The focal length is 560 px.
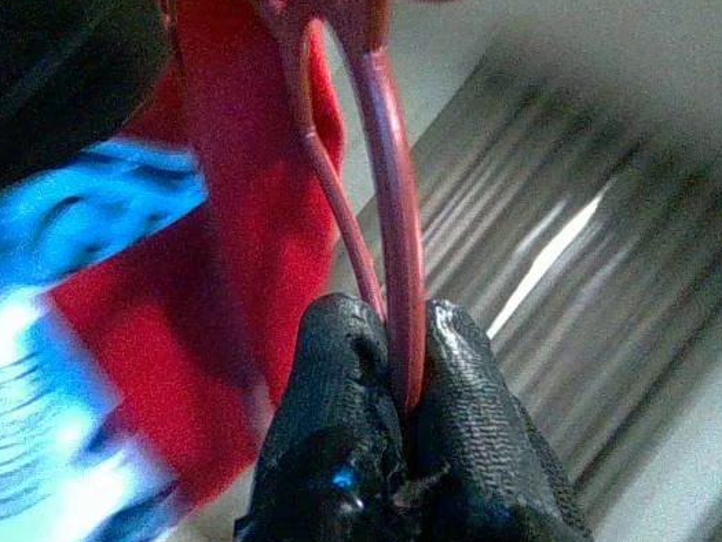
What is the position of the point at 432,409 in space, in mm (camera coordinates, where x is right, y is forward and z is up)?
(9, 68, -17)

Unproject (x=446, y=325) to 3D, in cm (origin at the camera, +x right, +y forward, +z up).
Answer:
(1.2, 7.9, -0.8)

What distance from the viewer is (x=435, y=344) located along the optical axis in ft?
0.247

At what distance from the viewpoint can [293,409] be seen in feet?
0.219

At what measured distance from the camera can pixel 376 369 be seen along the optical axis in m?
0.071

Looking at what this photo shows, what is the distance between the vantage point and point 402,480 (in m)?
0.062

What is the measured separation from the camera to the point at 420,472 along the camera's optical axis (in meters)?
0.064

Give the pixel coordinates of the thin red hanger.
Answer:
[391,149]

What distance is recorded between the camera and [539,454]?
67mm

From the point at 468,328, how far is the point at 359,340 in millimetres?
17

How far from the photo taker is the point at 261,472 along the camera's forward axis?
6.3 cm

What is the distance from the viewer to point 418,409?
0.229ft
